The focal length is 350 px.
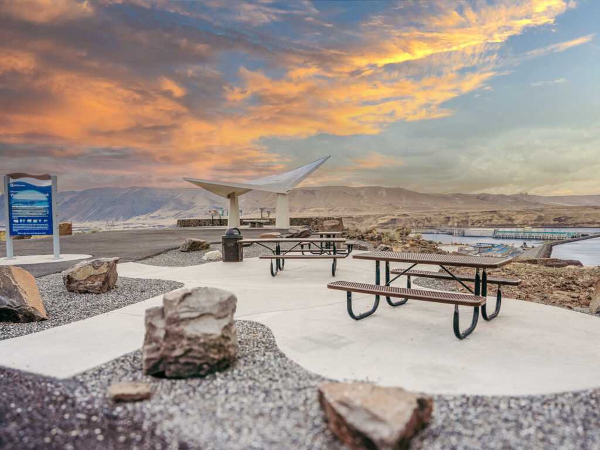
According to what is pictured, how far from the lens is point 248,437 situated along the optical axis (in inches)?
73.6

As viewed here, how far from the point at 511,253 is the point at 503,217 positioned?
47.7 metres

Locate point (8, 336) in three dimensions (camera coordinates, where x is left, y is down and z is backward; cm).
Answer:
(292, 111, -354)

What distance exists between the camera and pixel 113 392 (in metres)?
2.20

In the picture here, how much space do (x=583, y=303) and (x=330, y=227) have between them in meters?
10.1

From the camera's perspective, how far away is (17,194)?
28.9 ft

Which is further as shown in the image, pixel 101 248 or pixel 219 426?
pixel 101 248

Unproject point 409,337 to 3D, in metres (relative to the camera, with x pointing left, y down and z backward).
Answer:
(-1.04, 1.07, -3.35)

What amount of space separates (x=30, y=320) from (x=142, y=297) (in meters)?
1.37

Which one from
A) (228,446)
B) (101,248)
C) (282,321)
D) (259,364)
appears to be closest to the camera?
(228,446)

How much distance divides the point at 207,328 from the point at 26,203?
8.97m

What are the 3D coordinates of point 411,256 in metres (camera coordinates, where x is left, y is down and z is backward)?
(-1.38, 0.39, -4.38)

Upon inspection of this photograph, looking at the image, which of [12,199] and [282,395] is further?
[12,199]

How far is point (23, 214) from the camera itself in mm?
8867

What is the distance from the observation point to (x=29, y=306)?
4000mm

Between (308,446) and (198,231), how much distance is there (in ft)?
66.7

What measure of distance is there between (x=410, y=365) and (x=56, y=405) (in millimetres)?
2401

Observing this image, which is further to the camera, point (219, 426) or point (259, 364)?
point (259, 364)

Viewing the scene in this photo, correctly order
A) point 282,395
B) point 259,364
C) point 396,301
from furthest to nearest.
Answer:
point 396,301
point 259,364
point 282,395

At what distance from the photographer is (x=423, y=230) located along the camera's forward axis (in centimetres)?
4250

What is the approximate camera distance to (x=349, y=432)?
1766 mm

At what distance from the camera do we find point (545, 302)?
20.0ft

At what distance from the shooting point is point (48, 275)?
6.88m
